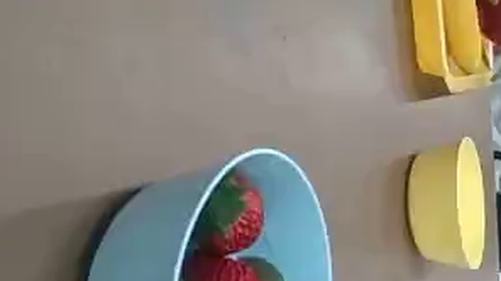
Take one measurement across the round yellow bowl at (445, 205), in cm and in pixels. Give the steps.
True size: about 10.2 cm
Edges: (442, 145), (448, 264)
Size in the image = sqrt((448 - 442)^2 + (264 - 145)^2) = 119 px
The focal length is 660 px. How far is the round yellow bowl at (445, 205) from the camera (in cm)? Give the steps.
Depth = focal length * true size / size in the image = 660 * 10.2 / 119 = 56.6 cm
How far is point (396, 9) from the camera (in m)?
0.568
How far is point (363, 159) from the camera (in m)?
0.477
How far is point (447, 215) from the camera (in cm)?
53.6
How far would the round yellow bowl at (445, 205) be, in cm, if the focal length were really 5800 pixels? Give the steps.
Depth = focal length * true size / size in the image = 5800 * 10.2 / 119 = 497.1 cm
